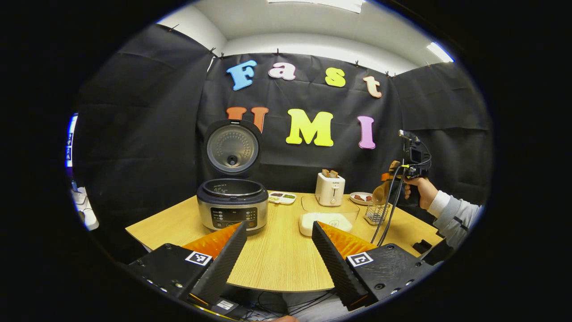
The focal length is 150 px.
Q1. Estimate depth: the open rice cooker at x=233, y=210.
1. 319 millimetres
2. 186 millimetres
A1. 1

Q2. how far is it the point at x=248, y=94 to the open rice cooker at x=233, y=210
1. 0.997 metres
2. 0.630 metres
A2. 1

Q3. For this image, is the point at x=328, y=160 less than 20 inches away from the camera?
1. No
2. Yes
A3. 1

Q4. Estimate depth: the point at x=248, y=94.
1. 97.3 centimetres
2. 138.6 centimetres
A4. 1

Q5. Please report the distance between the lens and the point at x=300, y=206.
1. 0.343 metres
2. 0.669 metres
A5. 2

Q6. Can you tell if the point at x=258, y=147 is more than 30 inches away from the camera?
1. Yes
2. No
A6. 2

